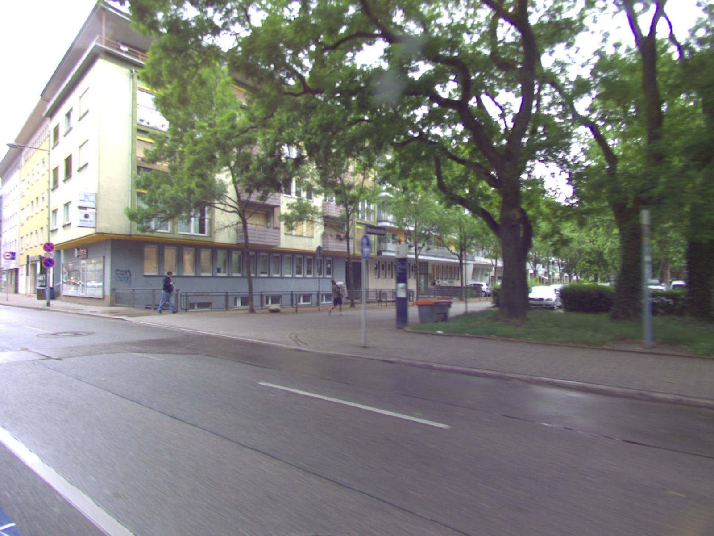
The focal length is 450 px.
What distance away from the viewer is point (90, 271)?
25.8m

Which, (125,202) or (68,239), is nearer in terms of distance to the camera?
(125,202)

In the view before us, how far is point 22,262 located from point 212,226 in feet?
96.6

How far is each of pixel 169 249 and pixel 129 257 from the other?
2.67 metres

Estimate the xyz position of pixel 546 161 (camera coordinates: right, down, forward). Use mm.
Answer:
(7698, -4205, 18800)

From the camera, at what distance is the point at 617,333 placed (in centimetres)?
1113

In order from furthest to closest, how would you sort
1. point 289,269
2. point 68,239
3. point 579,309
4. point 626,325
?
point 289,269, point 68,239, point 579,309, point 626,325

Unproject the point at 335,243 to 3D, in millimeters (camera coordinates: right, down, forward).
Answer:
(-1823, -2011, 37226)

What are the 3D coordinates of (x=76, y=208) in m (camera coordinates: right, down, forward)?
(-16.34, -3.39, 24.77)

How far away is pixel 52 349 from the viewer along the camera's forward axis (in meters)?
9.31

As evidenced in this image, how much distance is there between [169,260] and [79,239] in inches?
195

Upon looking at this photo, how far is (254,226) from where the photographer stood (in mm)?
29833

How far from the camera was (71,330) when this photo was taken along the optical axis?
43.1ft

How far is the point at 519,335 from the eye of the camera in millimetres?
11037

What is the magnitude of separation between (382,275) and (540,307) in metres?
28.9

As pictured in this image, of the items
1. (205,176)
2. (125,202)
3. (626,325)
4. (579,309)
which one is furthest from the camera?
(125,202)

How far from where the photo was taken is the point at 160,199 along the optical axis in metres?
16.6

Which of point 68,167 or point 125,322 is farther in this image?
point 68,167

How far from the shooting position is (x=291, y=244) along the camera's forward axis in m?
33.8

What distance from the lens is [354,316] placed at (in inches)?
844

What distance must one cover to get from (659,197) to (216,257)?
2404 centimetres

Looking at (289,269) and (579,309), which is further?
(289,269)

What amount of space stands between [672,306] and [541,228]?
5.09 metres
